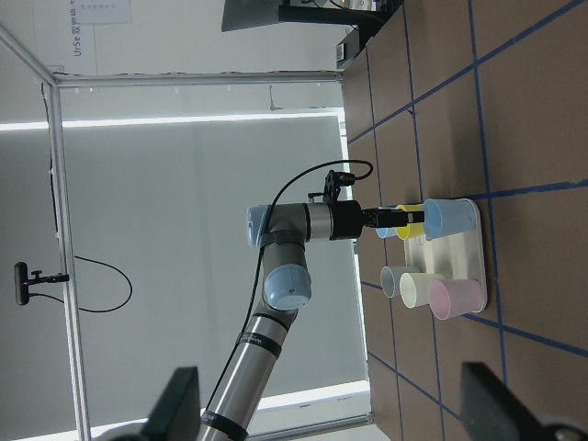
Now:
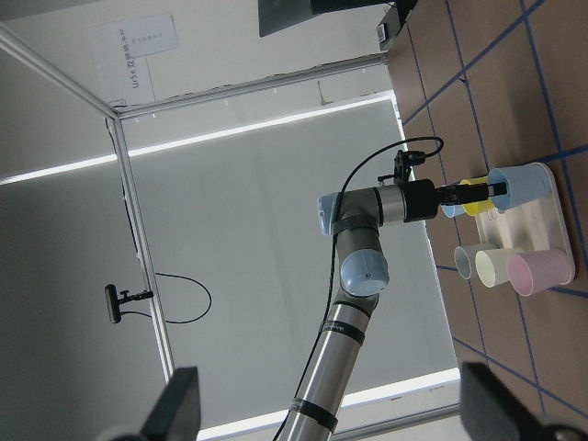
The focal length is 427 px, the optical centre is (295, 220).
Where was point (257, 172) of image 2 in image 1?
[197, 165]
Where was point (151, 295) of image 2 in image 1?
[66, 279]
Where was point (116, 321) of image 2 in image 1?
[23, 302]
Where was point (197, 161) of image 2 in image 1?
[135, 144]
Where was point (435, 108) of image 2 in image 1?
[381, 133]
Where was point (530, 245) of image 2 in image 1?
[450, 273]
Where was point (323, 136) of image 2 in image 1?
[269, 140]
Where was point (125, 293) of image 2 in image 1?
[37, 274]
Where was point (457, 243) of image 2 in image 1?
[384, 263]
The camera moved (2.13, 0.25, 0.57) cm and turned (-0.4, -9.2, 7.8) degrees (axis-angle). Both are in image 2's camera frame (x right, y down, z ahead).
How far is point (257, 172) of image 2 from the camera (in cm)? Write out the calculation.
In image 1: (197, 165)
Lens distortion: small
Corrected for the turn = (197, 165) rotated by (0.4, 9.2, -7.8) degrees = (260, 172)
Parallax in x = 260 − 257 = 3 px, too small to triangulate
Depth by eye ≈ 243.6 cm
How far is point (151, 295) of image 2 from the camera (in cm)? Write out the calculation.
In image 1: (66, 279)
Lens distortion: small
Corrected for the turn = (66, 279) rotated by (0.4, 9.2, -7.8) degrees = (157, 296)
Parallax in x = 157 − 151 = 6 px, too small to triangulate
Depth by eye ≈ 136.2 cm
